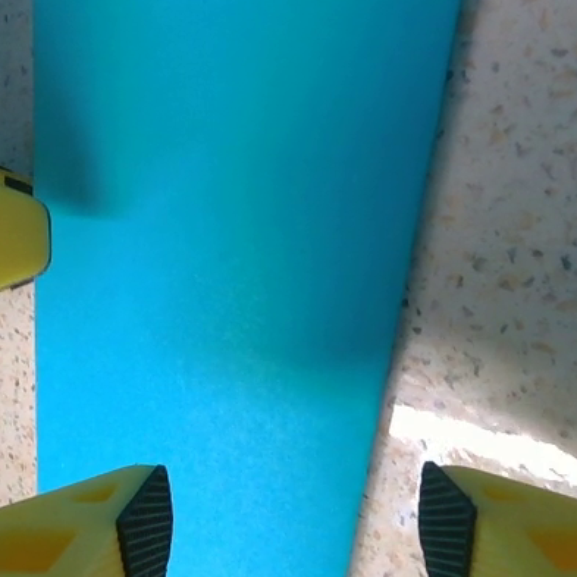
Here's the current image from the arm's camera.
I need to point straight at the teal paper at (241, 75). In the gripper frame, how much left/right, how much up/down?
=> Left: 11 mm, then up: 57 mm.
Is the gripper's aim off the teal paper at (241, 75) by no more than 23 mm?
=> No.
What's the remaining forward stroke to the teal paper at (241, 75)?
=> 61 mm.
